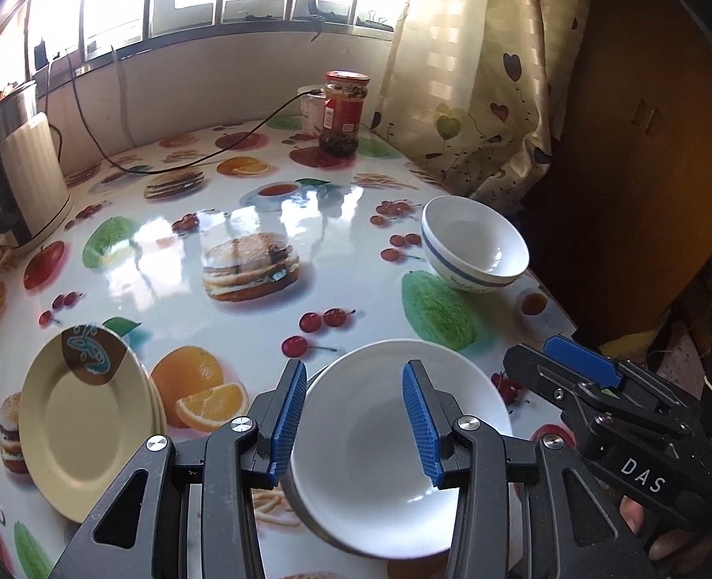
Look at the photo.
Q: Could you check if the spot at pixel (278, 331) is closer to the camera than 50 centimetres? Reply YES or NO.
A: YES
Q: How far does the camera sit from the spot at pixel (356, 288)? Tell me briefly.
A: It's about 26.4 centimetres away.
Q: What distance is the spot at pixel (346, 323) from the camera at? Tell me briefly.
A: The spot at pixel (346, 323) sits about 23.8 centimetres away.
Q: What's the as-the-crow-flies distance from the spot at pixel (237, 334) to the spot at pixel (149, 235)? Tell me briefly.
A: approx 17.7 centimetres
